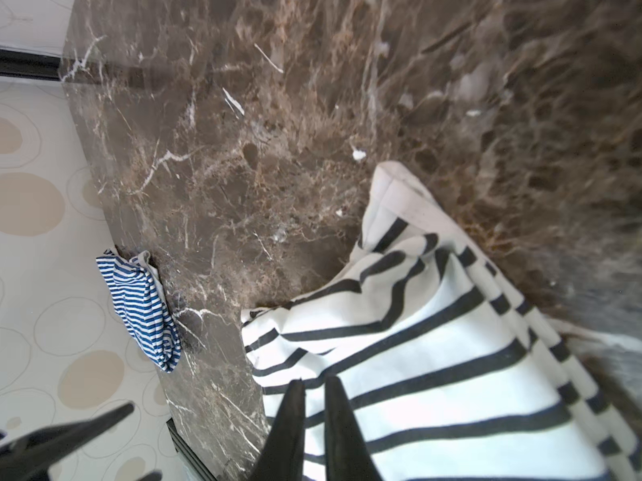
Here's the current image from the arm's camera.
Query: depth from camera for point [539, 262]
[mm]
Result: Approx. 99 mm.
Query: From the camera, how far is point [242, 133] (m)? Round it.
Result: Approx. 0.18 m.
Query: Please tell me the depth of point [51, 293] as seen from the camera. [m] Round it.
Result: Approx. 0.49 m.
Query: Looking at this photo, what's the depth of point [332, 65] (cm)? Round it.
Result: Approx. 13 cm.
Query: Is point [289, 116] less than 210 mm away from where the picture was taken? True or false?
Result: True.
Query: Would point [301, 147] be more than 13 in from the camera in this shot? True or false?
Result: False.
